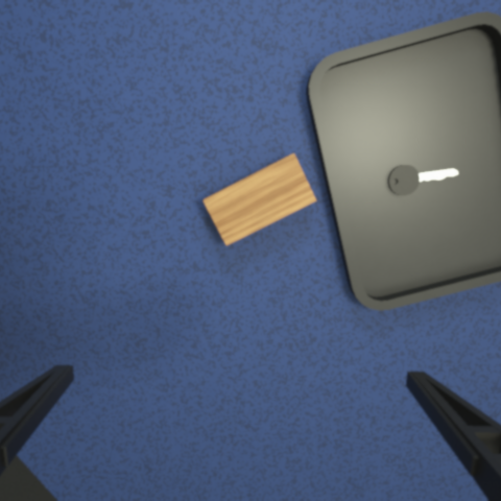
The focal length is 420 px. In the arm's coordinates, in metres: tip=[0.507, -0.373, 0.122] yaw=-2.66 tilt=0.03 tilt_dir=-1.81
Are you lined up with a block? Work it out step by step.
Block: pixel (260, 199)
Spot straight below the gripper: (236, 247)
Offset right in the image ≈ 0.016 m
Offset up in the image ≈ 0.038 m
Image right, in the arm's axes = (cos(yaw), sin(yaw)) = (cos(-2.66), sin(-2.66)) = (-0.886, -0.463)
Image up, in the arm's axes = (-sin(yaw), cos(yaw)) = (0.463, -0.886)
Move = offset right × image right + offset up × image up = 0.016 × (-0.886, -0.463) + 0.038 × (0.463, -0.886) = (0.003, -0.041) m
New position = tip + move = (0.507, -0.373) + (0.003, -0.041) = (0.510, -0.414) m
Distance to move = √(0.003² + (-0.041)²) = 0.041 m
Lined up (within 0.02 m)? 0.041 ≥ 0.02, so no
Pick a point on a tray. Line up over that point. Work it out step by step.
Tray: pixel (428, 127)
Spot straight below the gripper: (236, 247)
Offset right in the image ≈ 0.138 m
Offset up in the image ≈ 0.091 m
Image right, in the arm's axes = (cos(yaw), sin(yaw)) = (cos(-2.66), sin(-2.66)) = (-0.886, -0.463)
Image up, in the arm's axes = (-sin(yaw), cos(yaw)) = (0.463, -0.886)
Move = offset right × image right + offset up × image up = 0.138 × (-0.886, -0.463) + 0.091 × (0.463, -0.886) = (-0.080, -0.145) m
New position = tip + move = (0.507, -0.373) + (-0.080, -0.145) = (0.427, -0.518) m
Distance to move = √((-0.080)² + (-0.145)²) = 0.166 m
Lined up already (within 0.02 m)? 0.166 ≥ 0.02, so no
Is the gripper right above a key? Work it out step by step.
Key: pixel (412, 179)
Spot straight below the gripper: (236, 247)
Offset right in the image ≈ 0.128 m
Offset up in the image ≈ 0.055 m
Image right, in the arm's axes = (cos(yaw), sin(yaw)) = (cos(-2.66), sin(-2.66)) = (-0.886, -0.463)
Image up, in the arm's axes = (-sin(yaw), cos(yaw)) = (0.463, -0.886)
Move = offset right × image right + offset up × image up = 0.128 × (-0.886, -0.463) + 0.055 × (0.463, -0.886) = (-0.088, -0.108) m
New position = tip + move = (0.507, -0.373) + (-0.088, -0.108) = (0.419, -0.481) m
Distance to move = √((-0.088)² + (-0.108)²) = 0.139 m
Lined up (within 0.02 m)? 0.139 ≥ 0.02, so no
